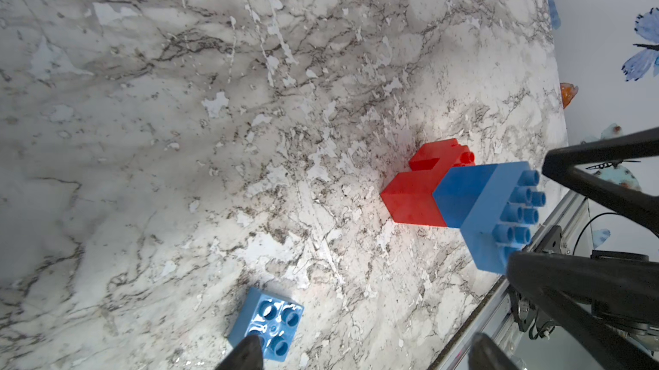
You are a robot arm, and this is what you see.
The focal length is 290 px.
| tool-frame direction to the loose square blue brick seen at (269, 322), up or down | down |
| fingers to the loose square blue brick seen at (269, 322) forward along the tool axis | 5.7 centimetres |
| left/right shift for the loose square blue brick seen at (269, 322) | left: 5.5 centimetres |
